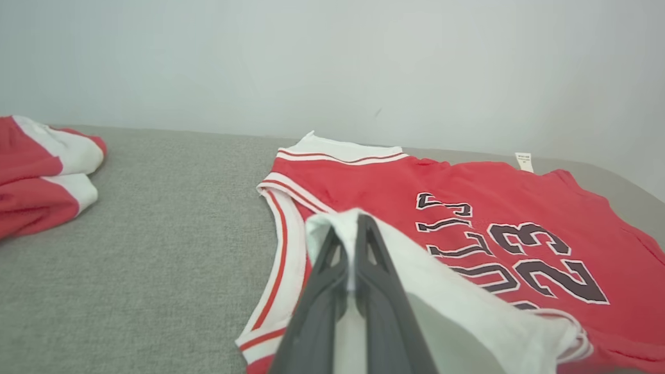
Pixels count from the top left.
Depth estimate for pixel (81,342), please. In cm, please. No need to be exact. Pixel (81,342) sits about 15 cm away.
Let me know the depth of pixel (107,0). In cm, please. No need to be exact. 43 cm.
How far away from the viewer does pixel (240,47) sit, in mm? About 492 mm.
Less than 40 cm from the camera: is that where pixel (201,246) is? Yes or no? yes
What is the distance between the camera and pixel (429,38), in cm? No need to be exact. About 54 cm from the camera.
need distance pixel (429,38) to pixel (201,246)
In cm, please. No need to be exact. About 51 cm apart.
